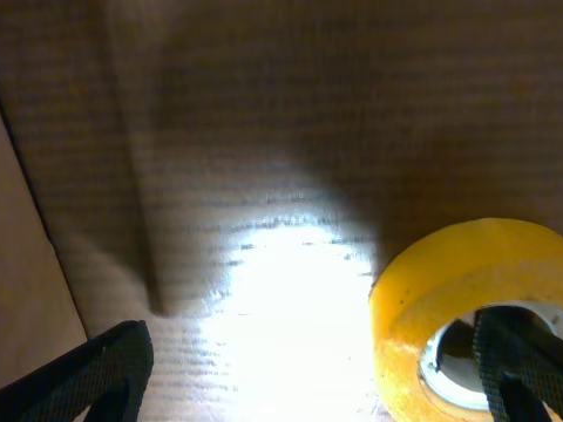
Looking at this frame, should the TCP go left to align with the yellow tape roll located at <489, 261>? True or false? false
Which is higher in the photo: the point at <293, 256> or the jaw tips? the point at <293, 256>
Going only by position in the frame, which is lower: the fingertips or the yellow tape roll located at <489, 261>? the fingertips
